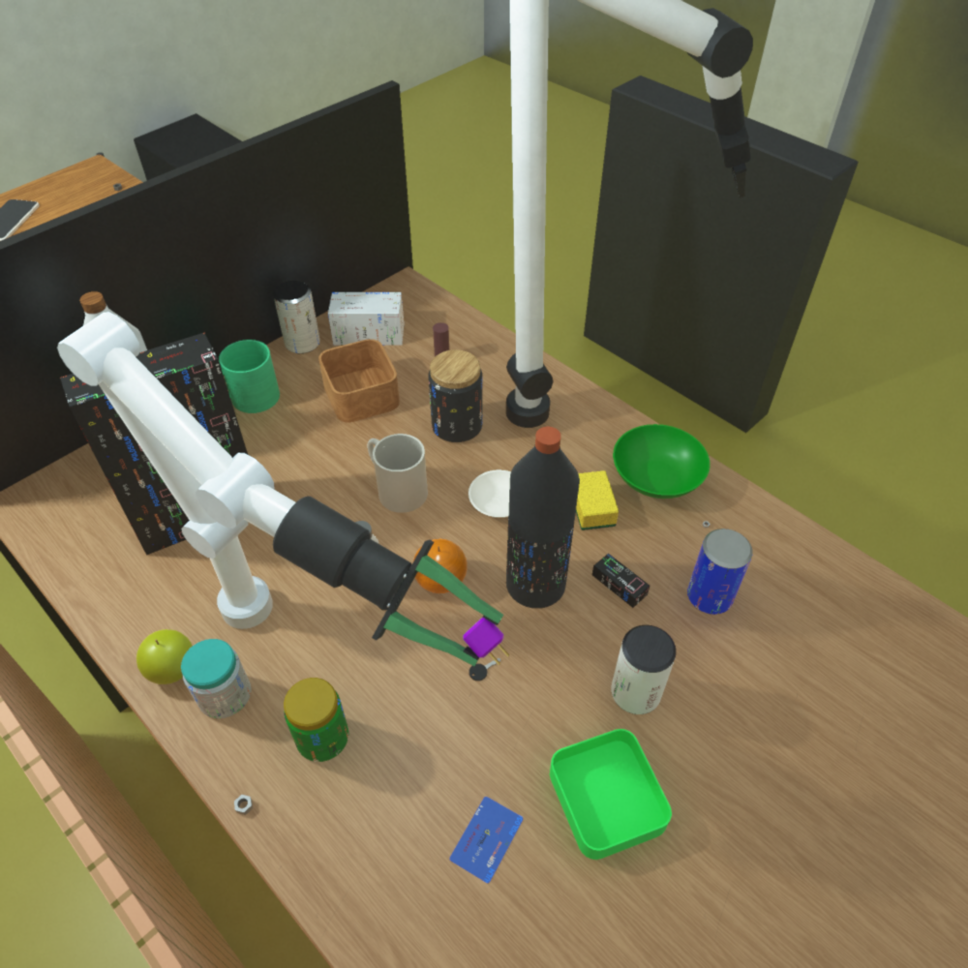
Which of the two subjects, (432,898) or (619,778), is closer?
(432,898)

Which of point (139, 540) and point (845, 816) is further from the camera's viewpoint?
point (139, 540)

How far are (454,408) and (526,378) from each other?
0.415ft

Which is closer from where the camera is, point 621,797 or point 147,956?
point 147,956

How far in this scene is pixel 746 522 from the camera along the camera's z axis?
1302mm

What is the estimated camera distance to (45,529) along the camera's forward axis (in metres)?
1.292

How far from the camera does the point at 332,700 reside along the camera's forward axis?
3.257 feet

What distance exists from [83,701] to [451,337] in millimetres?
1176

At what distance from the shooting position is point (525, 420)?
55.80 inches

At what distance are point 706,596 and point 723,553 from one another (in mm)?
83

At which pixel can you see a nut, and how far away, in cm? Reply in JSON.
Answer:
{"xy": [247, 807], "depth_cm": 100.4}

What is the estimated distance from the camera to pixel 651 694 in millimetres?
1048

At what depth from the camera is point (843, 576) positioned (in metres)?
1.235

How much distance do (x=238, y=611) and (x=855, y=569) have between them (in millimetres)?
897

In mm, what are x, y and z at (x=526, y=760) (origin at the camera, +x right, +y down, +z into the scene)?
(53, 348, 1053)

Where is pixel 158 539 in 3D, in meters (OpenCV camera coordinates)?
(-0.487, 0.083, 1.248)

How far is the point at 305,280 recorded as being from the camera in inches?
61.42

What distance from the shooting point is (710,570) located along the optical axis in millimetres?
1122

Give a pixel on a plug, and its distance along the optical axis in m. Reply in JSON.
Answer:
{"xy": [484, 639], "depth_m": 0.834}
